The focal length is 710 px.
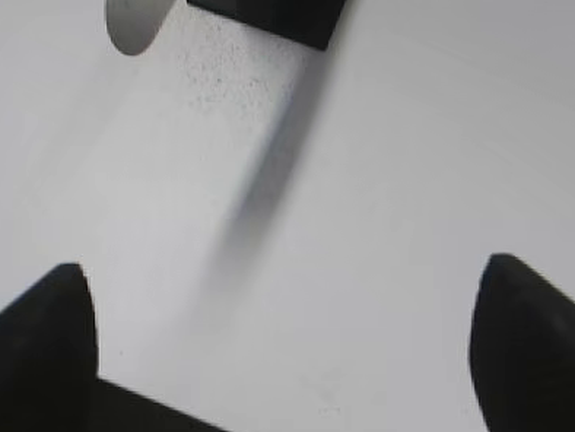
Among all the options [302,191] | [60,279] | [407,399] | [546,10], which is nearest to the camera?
[60,279]

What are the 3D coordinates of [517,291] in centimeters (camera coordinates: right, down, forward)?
(3.3, 1.1, 10.5)

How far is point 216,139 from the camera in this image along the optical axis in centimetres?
34.7

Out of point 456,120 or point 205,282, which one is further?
point 456,120

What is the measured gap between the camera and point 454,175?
0.345 meters

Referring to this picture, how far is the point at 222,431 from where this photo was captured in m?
0.310

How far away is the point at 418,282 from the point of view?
329 millimetres

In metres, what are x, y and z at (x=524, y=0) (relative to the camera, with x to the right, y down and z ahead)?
(0.127, -0.115, 0.376)

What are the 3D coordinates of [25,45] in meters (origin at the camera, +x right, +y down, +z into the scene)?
(-0.132, -0.086, 0.359)

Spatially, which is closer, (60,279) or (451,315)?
(60,279)

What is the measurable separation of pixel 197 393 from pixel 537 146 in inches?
7.84

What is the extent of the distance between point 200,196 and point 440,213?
11.4 centimetres

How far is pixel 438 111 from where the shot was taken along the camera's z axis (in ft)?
1.166

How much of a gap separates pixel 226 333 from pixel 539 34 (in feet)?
0.728

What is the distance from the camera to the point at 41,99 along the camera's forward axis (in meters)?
0.351

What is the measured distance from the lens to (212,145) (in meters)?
0.346

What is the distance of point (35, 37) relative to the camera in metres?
0.361

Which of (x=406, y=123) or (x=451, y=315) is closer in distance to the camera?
(x=451, y=315)

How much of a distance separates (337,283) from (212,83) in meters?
0.118

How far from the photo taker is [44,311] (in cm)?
10.0

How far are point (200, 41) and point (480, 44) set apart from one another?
14.5 centimetres

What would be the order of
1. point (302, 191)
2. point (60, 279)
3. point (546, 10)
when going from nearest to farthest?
1. point (60, 279)
2. point (302, 191)
3. point (546, 10)
